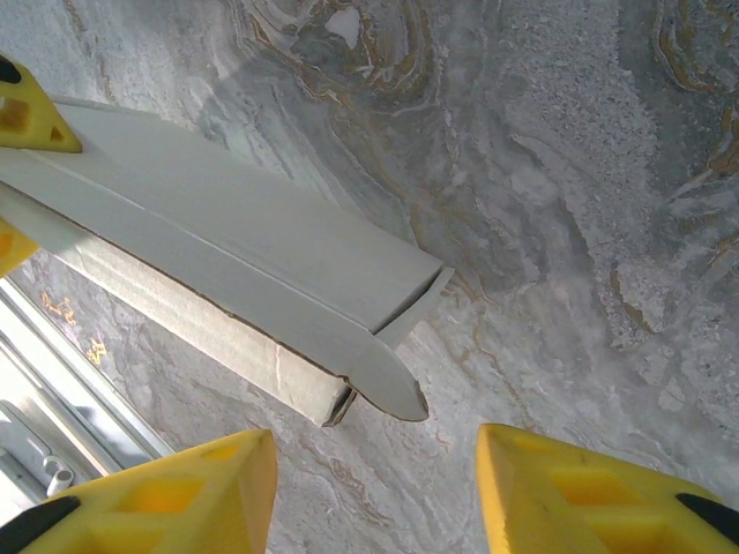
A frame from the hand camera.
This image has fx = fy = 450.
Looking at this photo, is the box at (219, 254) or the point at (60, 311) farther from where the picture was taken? point at (60, 311)
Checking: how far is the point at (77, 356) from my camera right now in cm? 33.6
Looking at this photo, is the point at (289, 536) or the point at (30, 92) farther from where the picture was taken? point at (289, 536)
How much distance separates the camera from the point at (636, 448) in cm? 22.8
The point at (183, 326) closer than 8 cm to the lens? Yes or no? No
